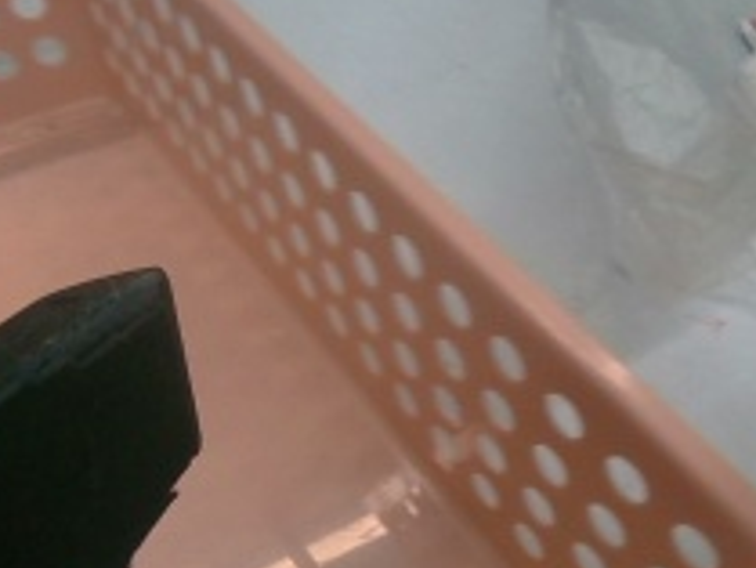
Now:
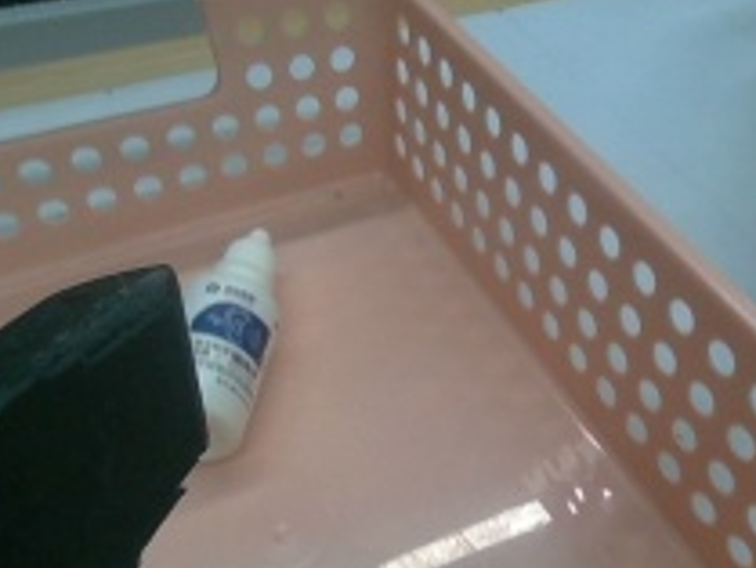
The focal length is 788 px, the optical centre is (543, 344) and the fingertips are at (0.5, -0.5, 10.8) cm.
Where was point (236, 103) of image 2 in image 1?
out of view
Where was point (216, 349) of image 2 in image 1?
out of view
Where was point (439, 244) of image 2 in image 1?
[178, 181]
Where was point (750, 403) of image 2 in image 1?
[497, 363]
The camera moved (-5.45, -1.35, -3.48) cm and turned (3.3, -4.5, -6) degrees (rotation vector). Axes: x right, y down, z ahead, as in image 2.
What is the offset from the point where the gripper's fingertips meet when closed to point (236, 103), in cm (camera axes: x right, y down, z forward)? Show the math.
Match in image 1: out of view, so can't triangulate
Depth by eye ≈ 26.7 cm
Right of the camera ≈ -10.5 cm
Down from the camera ≈ -8.3 cm
Offset = (right, down, depth) − fingertips = (-10.5, -8.3, 26.7) − (0.5, -0.5, 10.8) = (-11.0, -7.8, 15.9) cm
Would closing now pinch that exact spot? no
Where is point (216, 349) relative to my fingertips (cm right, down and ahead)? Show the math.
Match in image 1: out of view, so can't triangulate
Depth by eye ≈ 22.0 cm
Right of the camera = (x − centre x) × depth / focal length = (216 − 543) × 22.0 / 788 = -9.1 cm
Down from the camera = (y − centre y) × depth / focal length = (349 − 344) × 22.0 / 788 = 0.1 cm
Offset = (right, down, depth) − fingertips = (-9.1, 0.1, 22.0) − (0.5, -0.5, 10.8) = (-9.6, 0.6, 11.2) cm
Would closing now pinch that exact spot? no
